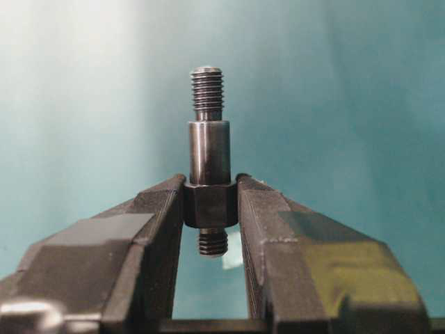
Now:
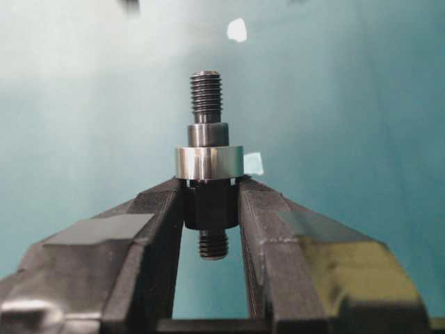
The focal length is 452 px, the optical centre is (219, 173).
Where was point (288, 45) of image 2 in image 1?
out of view
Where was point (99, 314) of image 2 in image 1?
on the gripper
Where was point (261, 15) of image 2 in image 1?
out of view
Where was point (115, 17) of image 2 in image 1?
out of view
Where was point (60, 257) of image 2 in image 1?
on the gripper
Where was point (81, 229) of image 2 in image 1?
on the gripper
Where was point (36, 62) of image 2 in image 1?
out of view
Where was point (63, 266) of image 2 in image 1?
on the gripper
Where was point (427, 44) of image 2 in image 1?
out of view
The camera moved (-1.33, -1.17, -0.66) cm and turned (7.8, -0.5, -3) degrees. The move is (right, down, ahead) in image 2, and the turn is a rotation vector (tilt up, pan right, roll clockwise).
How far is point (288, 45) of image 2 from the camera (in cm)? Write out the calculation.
In image 1: out of view, so can't triangulate
Depth by eye ≈ 22.8 cm
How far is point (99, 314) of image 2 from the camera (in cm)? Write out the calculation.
In image 1: it moves with the camera, so can't triangulate
Depth by eye ≈ 6.0 cm
